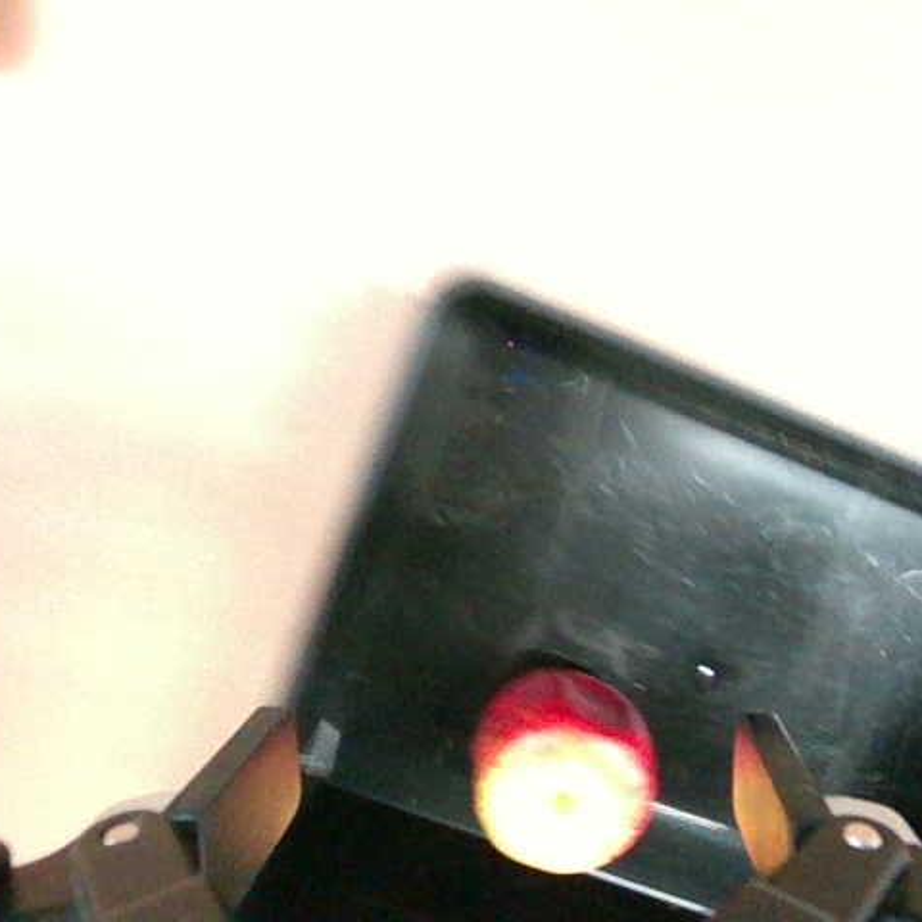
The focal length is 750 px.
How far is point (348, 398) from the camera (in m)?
0.32
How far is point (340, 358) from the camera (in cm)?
31.5
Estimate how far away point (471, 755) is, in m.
0.34
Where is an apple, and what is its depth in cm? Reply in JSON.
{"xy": [563, 750], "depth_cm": 27.5}
